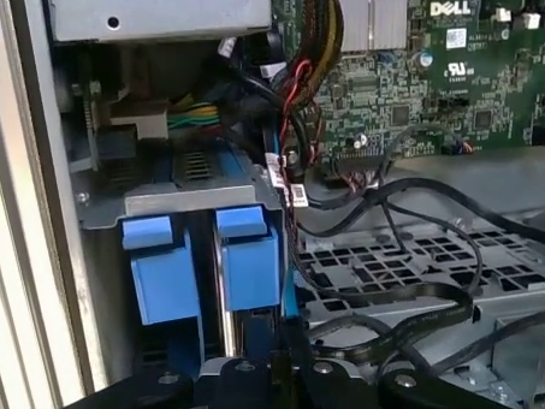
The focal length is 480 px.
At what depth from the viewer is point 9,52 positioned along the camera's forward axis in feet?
0.88

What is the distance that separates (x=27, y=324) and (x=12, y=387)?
2.08 inches

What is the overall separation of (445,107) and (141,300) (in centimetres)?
23.4

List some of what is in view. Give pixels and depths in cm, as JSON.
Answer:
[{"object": "grey drive cage", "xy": [415, 256], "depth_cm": 32.2}, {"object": "disk", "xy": [246, 256], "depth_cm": 16.9}]

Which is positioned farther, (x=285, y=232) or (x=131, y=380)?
(x=285, y=232)

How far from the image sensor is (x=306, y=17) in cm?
21.8

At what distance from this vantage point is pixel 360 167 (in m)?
0.31

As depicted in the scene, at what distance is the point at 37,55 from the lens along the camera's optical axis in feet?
0.40

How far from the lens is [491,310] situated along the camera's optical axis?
0.887 feet

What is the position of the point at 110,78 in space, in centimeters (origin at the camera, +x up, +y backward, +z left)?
(4.6, -16.9, 6.0)

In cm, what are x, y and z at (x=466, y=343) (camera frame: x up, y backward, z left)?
(-7.6, -27.0, -10.5)

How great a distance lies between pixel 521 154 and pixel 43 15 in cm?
33.2

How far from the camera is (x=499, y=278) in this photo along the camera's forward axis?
0.29 meters

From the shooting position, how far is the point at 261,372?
4.18 inches

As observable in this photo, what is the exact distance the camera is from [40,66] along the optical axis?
124mm

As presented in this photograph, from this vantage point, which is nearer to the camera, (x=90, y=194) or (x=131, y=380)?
(x=131, y=380)

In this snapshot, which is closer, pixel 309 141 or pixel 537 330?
pixel 537 330

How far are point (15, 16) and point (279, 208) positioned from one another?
10.0 cm
